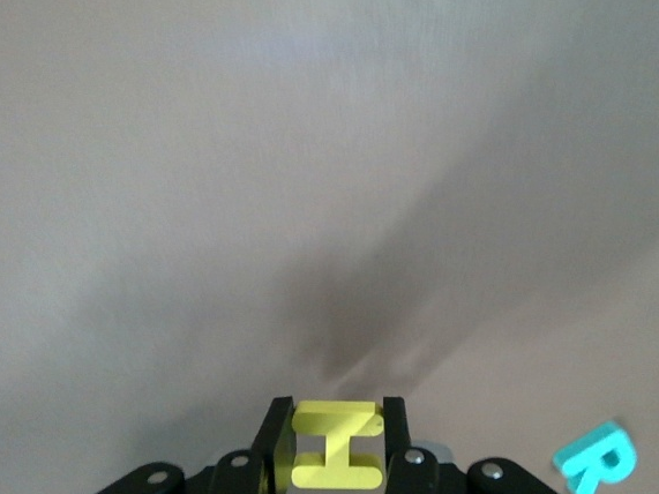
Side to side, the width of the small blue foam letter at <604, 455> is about 3 cm.
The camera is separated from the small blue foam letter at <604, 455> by 21 cm.
